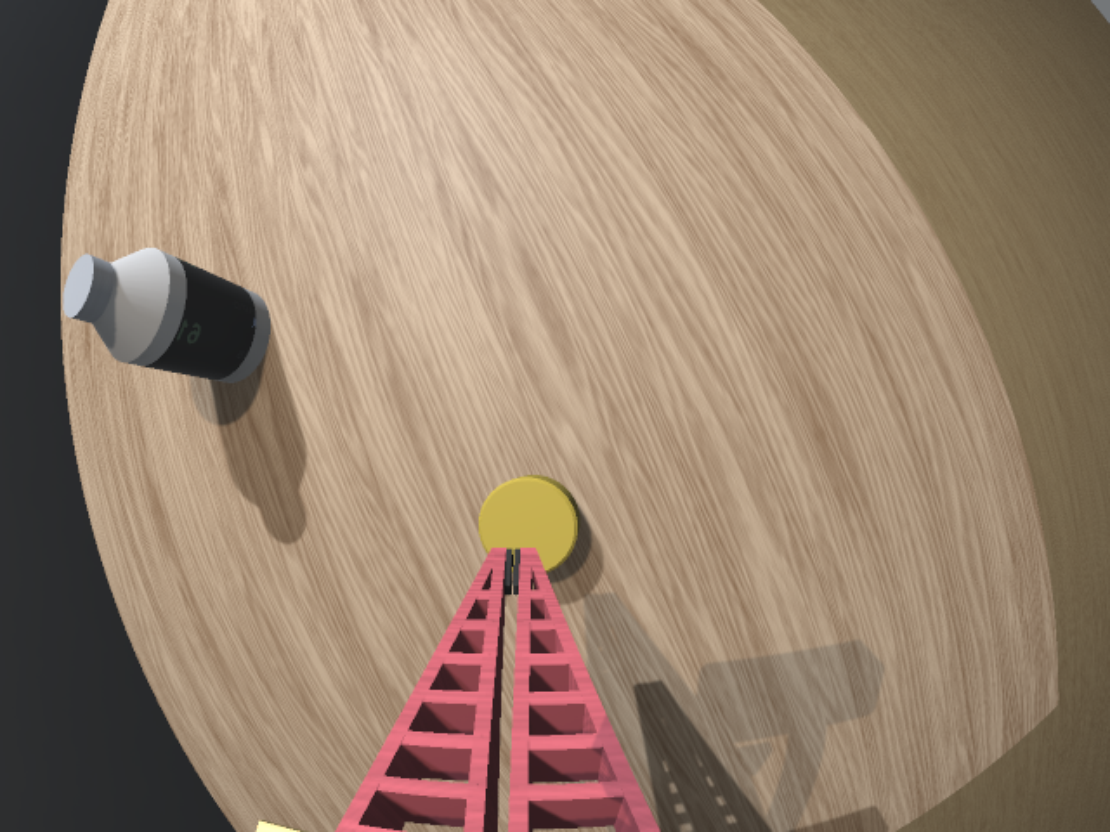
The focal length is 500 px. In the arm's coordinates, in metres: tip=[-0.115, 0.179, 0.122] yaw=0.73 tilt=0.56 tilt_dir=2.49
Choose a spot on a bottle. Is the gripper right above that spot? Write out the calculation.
Bottle: at (170, 314)
Going straight down, the gripper lands at: (544, 519)
Offset right in the picture ≈ -0.172 m
Offset up in the picture ≈ 0.096 m
Picture right, in the arm's axes = (cos(yaw), sin(yaw)) = (cos(0.73), sin(0.73)) = (0.745, 0.667)
Picture up, in the arm's axes = (-sin(yaw), cos(yaw)) = (-0.667, 0.745)
Move = offset right × picture right + offset up × picture up = -0.172 × (0.745, 0.667) + 0.096 × (-0.667, 0.745) = (-0.192, -0.043) m
New position = tip + move = (-0.115, 0.179) + (-0.192, -0.043) = (-0.307, 0.136) m
Distance to move = √((-0.192)² + (-0.043)²) = 0.197 m
Lined up (within 0.02 m)? 0.197 ≥ 0.02, so no
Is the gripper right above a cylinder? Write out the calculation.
Cylinder: at (531, 519)
Going straight down, the gripper lands at: (544, 519)
Offset right in the picture ≈ -0.006 m
Offset up in the picture ≈ 0.000 m
Picture right, in the arm's axes = (cos(yaw), sin(yaw)) = (cos(0.73), sin(0.73)) = (0.745, 0.667)
Picture up, in the arm's axes = (-sin(yaw), cos(yaw)) = (-0.667, 0.745)
Move = offset right × picture right + offset up × picture up = -0.006 × (0.745, 0.667) + 0.000 × (-0.667, 0.745) = (-0.004, -0.004) m
New position = tip + move = (-0.115, 0.179) + (-0.004, -0.004) = (-0.119, 0.175) m
Distance to move = √((-0.004)² + (-0.004)²) = 0.006 m
Lined up (within 0.02 m)? 0.006 < 0.02, so yes
